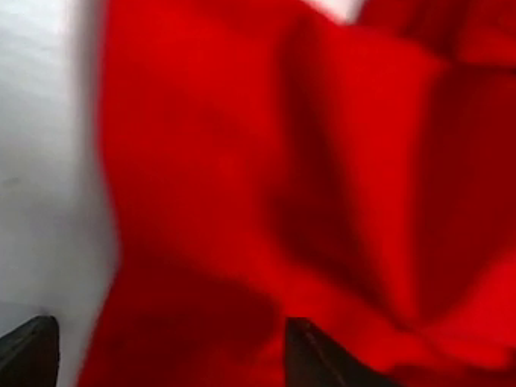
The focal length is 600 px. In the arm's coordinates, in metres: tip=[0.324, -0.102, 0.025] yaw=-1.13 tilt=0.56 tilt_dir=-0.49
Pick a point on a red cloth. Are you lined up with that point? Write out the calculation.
Red cloth: at (445, 179)
Where the gripper would land: (155, 313)
Error right in the picture ≈ 0.055 m
Error up in the picture ≈ 0.041 m
Picture right, in the arm's axes = (cos(yaw), sin(yaw)) = (cos(-1.13), sin(-1.13)) = (0.427, -0.904)
Picture up, in the arm's axes = (-sin(yaw), cos(yaw)) = (0.904, 0.427)
Move = error right × picture right + error up × picture up = 0.055 × (0.427, -0.904) + 0.041 × (0.904, 0.427) = (0.061, -0.032) m
New position = tip + move = (0.324, -0.102) + (0.061, -0.032) = (0.385, -0.134) m
Length of the move = √(0.061² + (-0.032)²) = 0.069 m
Lined up (within 0.02 m)? 0.069 ≥ 0.02, so no
